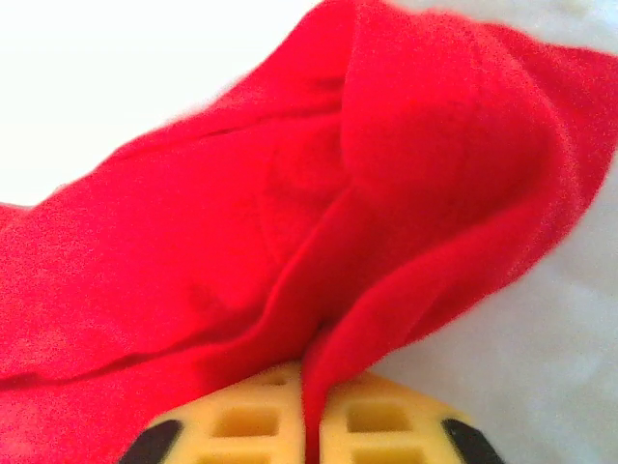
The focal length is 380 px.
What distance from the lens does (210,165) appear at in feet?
0.308

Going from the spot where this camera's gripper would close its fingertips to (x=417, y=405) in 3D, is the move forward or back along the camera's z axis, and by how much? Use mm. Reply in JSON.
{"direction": "back", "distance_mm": 25}

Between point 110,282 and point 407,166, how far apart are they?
0.080 m

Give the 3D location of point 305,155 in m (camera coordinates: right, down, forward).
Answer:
(-0.001, -0.019, 0.088)

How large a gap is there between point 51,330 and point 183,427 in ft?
0.212

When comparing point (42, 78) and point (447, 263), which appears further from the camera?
point (42, 78)

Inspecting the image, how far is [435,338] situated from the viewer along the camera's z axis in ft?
0.280

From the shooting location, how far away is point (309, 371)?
3.05 inches

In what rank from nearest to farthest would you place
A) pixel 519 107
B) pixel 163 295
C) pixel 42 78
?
pixel 519 107 → pixel 163 295 → pixel 42 78

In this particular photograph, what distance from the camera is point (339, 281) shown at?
8.5cm

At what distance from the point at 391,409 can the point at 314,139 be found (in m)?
0.059

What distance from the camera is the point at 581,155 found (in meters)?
0.074

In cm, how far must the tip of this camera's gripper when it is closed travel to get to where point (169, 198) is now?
5.8

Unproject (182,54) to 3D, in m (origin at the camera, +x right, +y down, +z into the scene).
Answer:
(-0.037, -0.053, 0.110)

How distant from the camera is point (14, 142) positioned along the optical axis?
138 mm

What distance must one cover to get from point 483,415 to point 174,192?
3.50 inches

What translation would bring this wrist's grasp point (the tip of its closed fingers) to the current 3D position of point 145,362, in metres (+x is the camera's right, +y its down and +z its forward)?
(-0.042, -0.003, 0.002)

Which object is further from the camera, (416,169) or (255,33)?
(255,33)

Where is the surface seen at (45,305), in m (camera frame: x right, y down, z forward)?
(-0.072, 0.019, 0.103)

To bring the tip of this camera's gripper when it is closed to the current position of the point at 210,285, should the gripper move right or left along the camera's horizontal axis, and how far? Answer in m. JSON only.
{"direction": "left", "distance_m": 0.025}

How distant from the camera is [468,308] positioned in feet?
0.265

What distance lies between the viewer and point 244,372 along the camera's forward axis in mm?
88

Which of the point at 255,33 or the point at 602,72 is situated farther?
the point at 255,33

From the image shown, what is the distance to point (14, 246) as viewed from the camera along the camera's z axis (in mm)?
107

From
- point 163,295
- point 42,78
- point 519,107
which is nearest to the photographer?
point 519,107

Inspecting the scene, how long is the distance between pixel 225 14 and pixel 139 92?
36mm
